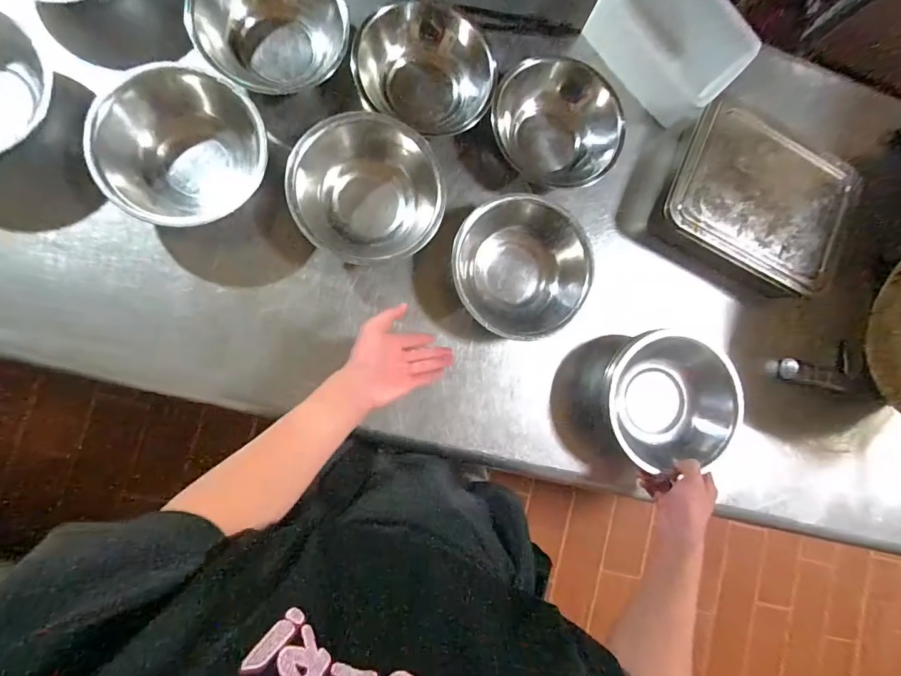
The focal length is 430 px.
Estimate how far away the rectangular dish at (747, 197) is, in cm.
64.3
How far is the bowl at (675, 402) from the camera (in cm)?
60.1
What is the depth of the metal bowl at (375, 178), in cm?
55.8
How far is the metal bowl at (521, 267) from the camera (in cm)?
58.8
